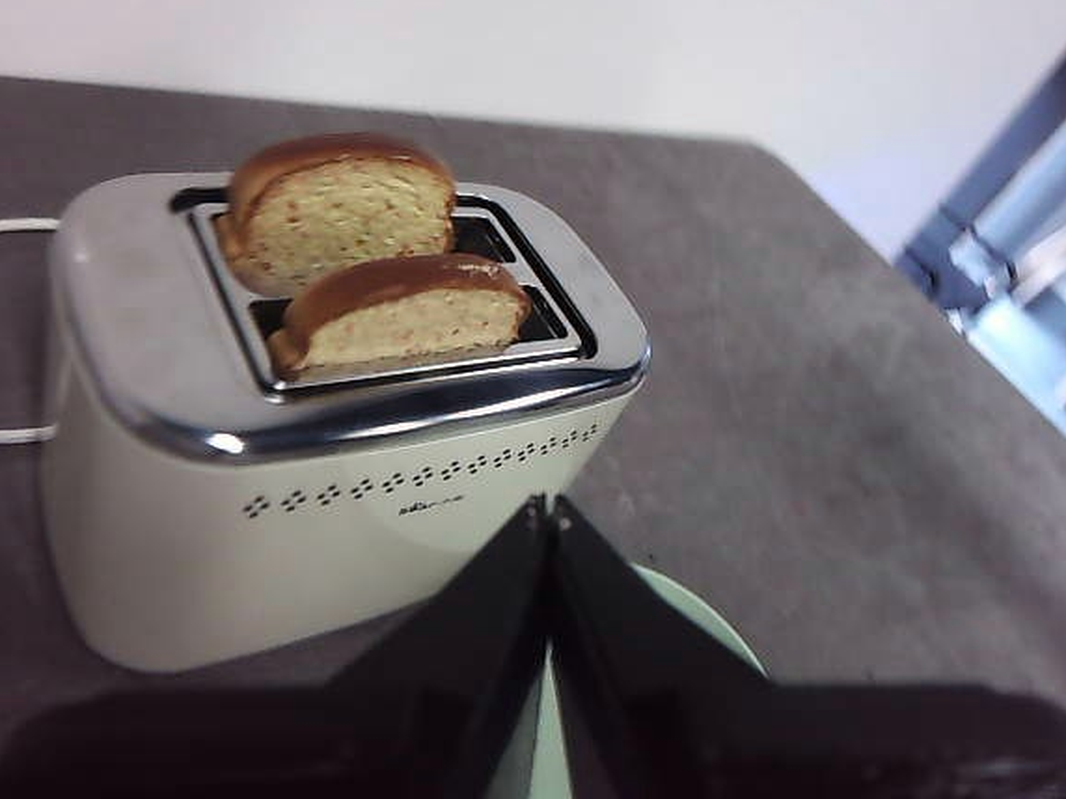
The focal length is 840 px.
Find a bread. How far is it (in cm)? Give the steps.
Pixel: (405, 313)
Edge pixels: (284, 327), (522, 291)
Apparent span = √((522 - 284)² + (327 - 291)²) = 241 px
True span ≈ 9.8 cm
Distance = focal length × true span / apparent span = 840 × 9.8 / 241 = 34.2 cm
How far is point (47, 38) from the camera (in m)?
0.656
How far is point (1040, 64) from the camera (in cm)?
149.8
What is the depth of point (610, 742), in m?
0.080
